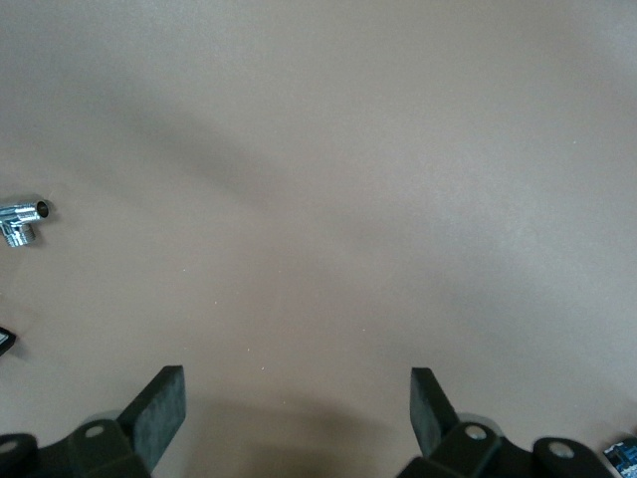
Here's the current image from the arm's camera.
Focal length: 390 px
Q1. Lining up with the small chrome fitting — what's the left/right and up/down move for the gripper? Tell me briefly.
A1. About 24.5 cm to the left and 6.9 cm up.

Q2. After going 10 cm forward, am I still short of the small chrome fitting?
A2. yes

